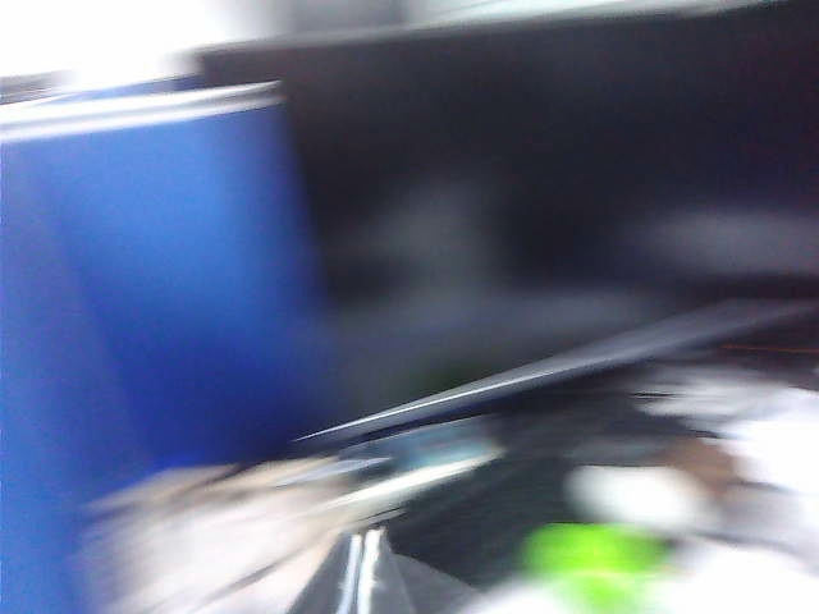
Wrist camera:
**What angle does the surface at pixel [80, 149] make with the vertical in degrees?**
3

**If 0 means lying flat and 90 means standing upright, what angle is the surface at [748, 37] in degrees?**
87

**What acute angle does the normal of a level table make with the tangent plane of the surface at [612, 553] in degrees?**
82

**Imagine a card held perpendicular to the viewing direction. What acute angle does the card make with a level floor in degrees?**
67

